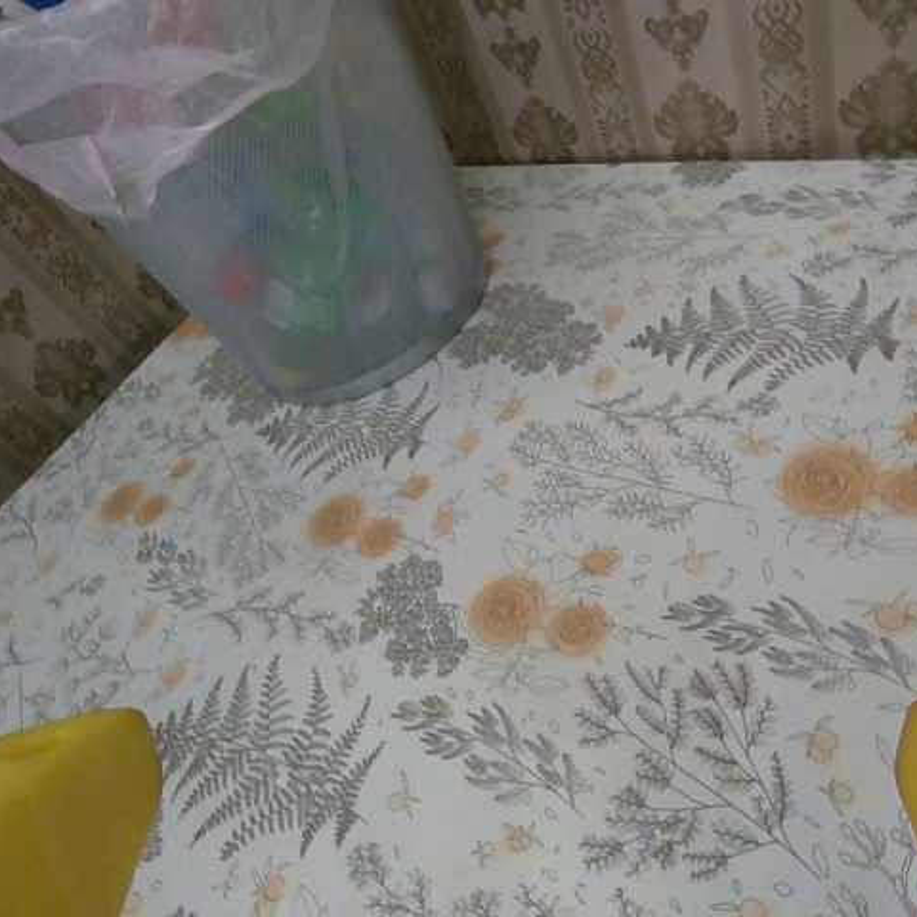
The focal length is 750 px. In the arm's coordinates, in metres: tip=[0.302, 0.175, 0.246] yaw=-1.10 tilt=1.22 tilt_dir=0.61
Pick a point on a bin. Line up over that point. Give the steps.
Bin: at (314, 230)
Spot straight below the gripper: below the picture
Offset right in the picture ≈ -0.160 m
Offset up in the picture ≈ 0.367 m
Picture right, in the arm's axes = (cos(yaw), sin(yaw)) = (cos(-1.10), sin(-1.10)) = (0.454, -0.891)
Picture up, in the arm's axes = (-sin(yaw), cos(yaw)) = (0.891, 0.454)
Move = offset right · picture right + offset up · picture up = -0.160 · (0.454, -0.891) + 0.367 · (0.891, 0.454) = (0.254, 0.309) m
Goal = tip + move = (0.302, 0.175) + (0.254, 0.309) = (0.556, 0.484) m
Length of the move = √(0.254² + 0.309²) = 0.400 m
Lined up before the move (within 0.02 m)? 0.400 ≥ 0.02, so no
